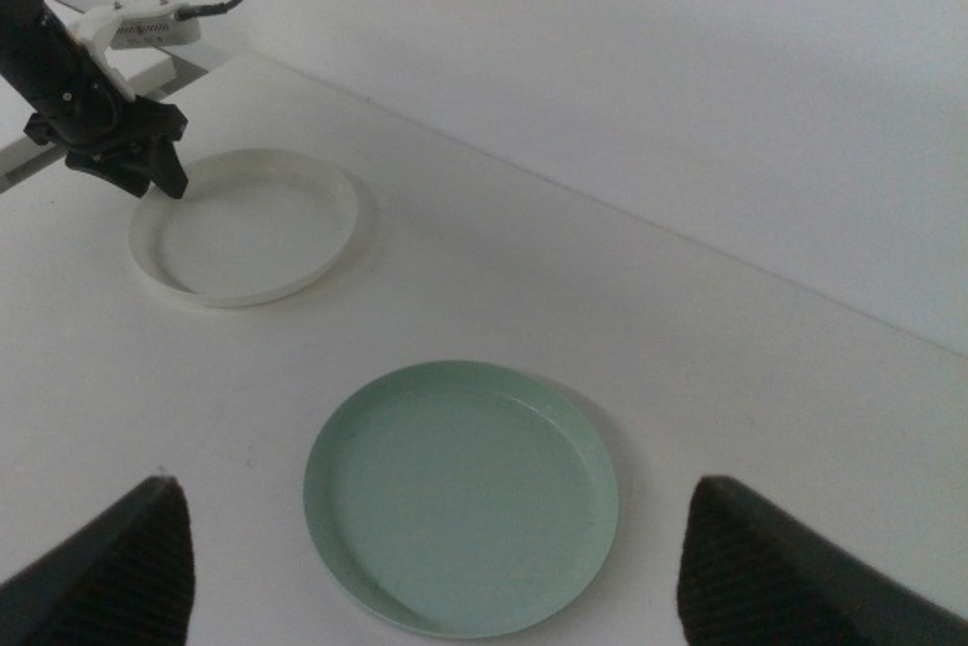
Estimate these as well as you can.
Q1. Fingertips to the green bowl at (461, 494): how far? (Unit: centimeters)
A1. 39.1 cm

